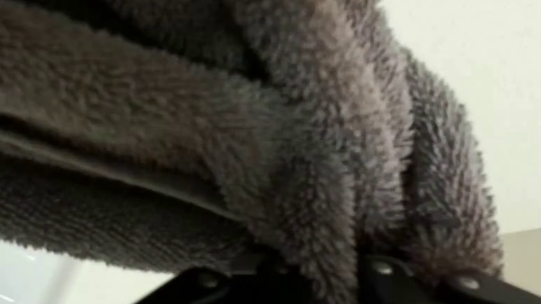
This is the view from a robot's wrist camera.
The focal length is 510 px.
Relative to the camera, is the point at column 24, row 286 nearer than the point at column 393, row 298? Write 1 for yes and 0 for no. 0
please estimate depth for the point at column 283, row 226
(in mm) Close to 126 millimeters.
How far is the point at column 314, row 201 from me, looking through this camera, in mm? It's about 124 millimeters away.
What's the camera's distance to the point at column 481, row 300, in mm? Maybe 118 millimeters.
Estimate depth: the point at column 497, row 295. (in mm) The point at column 497, row 295 sits about 119 millimeters away.
